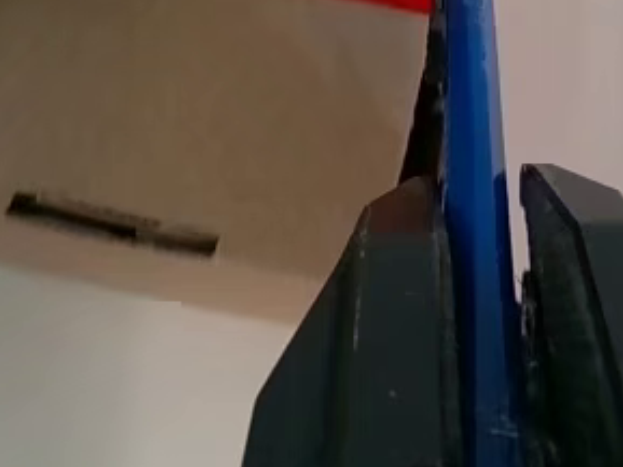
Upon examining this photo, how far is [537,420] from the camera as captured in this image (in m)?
0.068

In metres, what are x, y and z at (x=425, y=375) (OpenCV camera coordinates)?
(0.008, 0.010, 0.063)

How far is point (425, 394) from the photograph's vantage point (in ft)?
0.203

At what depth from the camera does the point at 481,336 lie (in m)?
0.071

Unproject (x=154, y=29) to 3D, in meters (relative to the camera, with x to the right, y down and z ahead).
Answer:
(-0.026, -0.035, 0.146)

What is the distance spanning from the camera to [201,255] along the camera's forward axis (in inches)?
5.27

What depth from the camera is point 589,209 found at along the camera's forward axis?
0.250 ft

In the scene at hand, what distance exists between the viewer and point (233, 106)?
0.140 metres

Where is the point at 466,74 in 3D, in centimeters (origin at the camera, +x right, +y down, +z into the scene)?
(1.8, -1.9, 9.8)

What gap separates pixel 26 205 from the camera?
0.137 m

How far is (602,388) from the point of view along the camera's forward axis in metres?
0.062

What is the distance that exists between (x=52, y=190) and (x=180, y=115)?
0.072ft

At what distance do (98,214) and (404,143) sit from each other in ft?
0.159

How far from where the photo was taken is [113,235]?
0.136 metres
